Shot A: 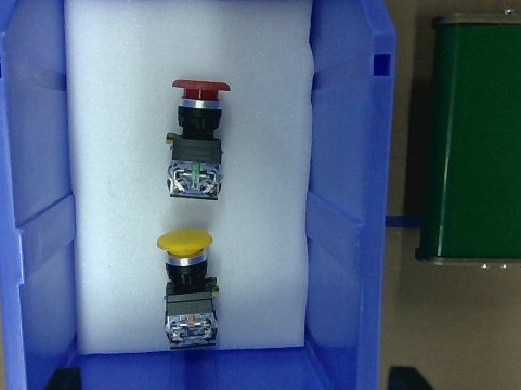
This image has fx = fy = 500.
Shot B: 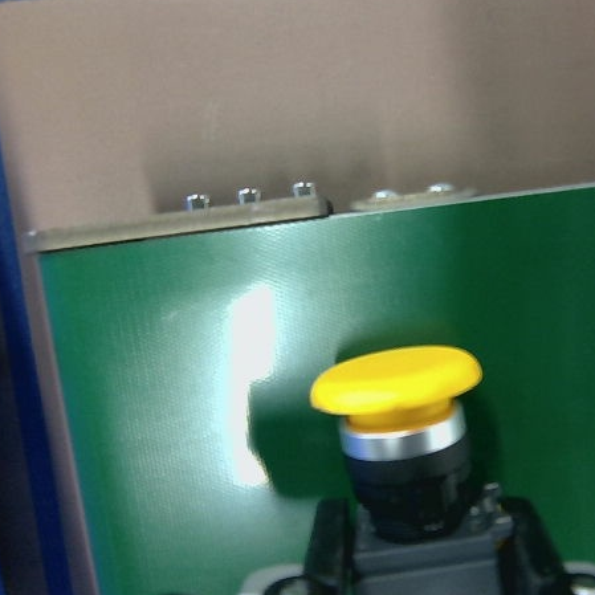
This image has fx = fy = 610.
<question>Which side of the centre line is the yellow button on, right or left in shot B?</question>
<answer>right</answer>
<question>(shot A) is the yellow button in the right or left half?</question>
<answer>left</answer>
